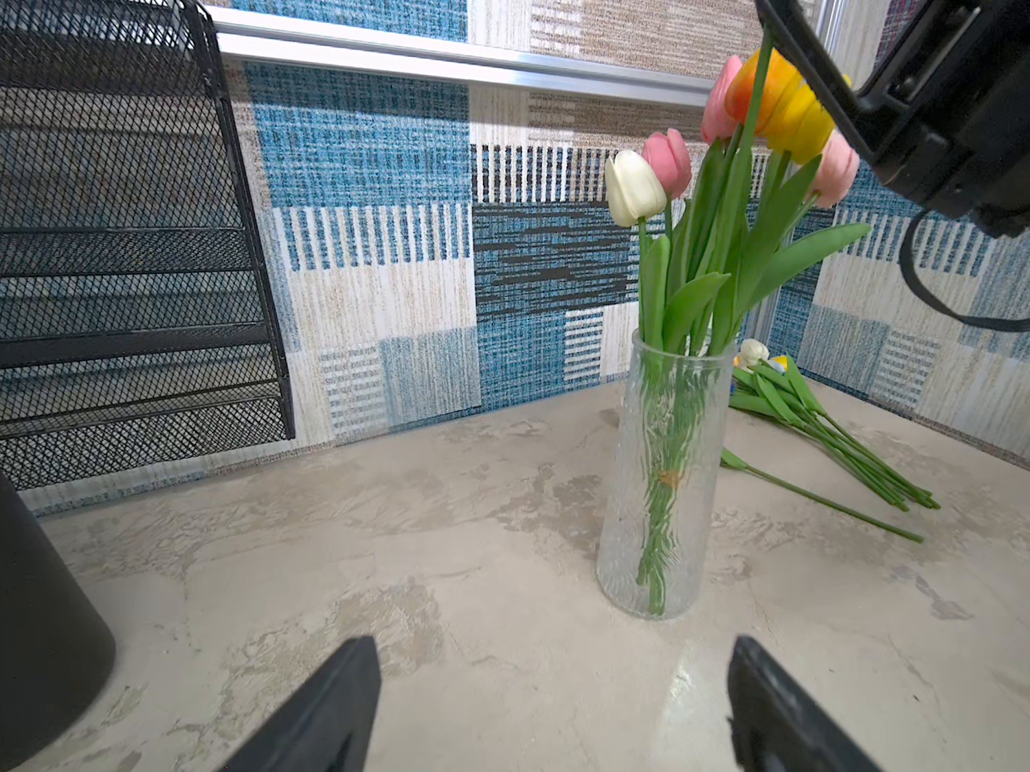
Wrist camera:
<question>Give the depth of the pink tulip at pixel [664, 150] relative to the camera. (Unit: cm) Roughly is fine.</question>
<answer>29 cm</answer>
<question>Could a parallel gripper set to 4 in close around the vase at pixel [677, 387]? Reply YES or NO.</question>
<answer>YES</answer>
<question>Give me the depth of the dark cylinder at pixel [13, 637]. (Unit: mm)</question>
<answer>250 mm</answer>
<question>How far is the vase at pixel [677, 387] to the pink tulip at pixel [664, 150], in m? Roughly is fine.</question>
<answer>0.14 m</answer>
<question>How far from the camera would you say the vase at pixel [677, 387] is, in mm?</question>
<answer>285 mm</answer>
